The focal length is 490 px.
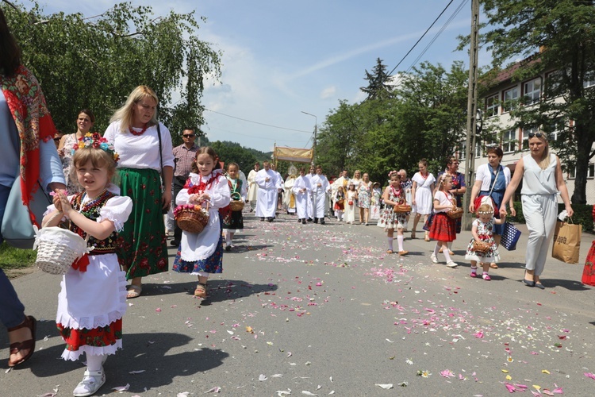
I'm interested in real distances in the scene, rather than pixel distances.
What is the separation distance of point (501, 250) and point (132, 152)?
902cm

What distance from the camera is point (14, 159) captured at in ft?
11.0

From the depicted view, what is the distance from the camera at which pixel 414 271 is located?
7.91m

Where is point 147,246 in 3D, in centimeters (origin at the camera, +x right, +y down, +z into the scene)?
(-163, 52, 533)

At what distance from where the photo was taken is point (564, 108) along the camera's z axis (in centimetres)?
2050

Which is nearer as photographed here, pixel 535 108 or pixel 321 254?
pixel 321 254

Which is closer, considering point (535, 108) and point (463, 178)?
point (463, 178)

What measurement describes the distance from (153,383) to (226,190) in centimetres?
287

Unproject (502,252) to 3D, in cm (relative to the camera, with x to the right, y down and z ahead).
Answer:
(451, 120, 1078)

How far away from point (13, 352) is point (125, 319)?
123 cm

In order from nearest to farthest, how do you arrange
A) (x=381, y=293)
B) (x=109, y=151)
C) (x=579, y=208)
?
(x=109, y=151), (x=381, y=293), (x=579, y=208)

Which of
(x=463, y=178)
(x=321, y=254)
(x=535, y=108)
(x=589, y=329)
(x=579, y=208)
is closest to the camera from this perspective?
(x=589, y=329)

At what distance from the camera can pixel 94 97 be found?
561 inches

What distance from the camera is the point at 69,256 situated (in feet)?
9.20

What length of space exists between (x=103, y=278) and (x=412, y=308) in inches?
137

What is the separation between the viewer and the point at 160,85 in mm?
17250

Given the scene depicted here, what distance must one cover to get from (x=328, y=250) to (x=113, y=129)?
6.01 m

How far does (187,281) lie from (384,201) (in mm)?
5402

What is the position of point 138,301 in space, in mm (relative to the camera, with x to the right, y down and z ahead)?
(-1738, 1122, 5352)

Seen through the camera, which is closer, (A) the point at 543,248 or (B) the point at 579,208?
(A) the point at 543,248

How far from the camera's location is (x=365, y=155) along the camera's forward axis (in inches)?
1905

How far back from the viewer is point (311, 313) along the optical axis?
5090 millimetres

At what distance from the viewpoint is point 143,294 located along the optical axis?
566 centimetres
